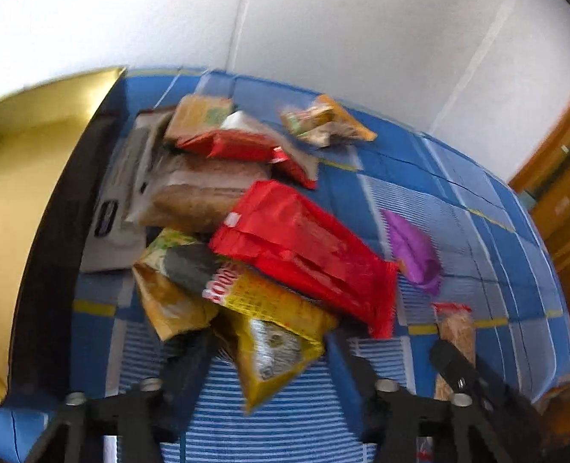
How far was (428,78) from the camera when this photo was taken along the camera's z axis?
361 mm

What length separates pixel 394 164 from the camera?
0.942 ft

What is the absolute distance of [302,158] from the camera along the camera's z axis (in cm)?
23.2

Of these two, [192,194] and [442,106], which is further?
[442,106]

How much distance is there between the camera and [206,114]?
0.21 meters

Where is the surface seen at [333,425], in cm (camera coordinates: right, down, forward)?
(2.8, 10.2, 11.1)

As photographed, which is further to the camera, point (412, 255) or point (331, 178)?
point (331, 178)

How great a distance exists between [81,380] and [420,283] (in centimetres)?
21.1

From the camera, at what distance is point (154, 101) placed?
243mm

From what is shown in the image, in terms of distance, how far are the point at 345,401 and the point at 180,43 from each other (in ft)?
1.47

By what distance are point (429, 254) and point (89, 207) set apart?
0.23m

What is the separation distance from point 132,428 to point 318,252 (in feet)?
0.39

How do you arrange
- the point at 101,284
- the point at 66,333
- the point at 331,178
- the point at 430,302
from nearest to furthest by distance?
the point at 66,333
the point at 101,284
the point at 430,302
the point at 331,178

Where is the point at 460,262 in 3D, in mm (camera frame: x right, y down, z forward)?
(180, 26, 224)

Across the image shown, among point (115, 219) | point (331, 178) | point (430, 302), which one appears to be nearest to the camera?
point (115, 219)

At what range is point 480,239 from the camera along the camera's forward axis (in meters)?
0.26

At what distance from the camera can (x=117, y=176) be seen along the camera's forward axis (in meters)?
0.16

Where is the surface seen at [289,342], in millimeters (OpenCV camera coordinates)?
(2, 46, 103)

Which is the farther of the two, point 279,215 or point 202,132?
point 202,132

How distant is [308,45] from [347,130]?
0.628 feet

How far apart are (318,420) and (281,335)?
5.9 centimetres

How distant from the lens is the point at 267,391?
0.09m

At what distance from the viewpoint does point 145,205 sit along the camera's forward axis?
145mm
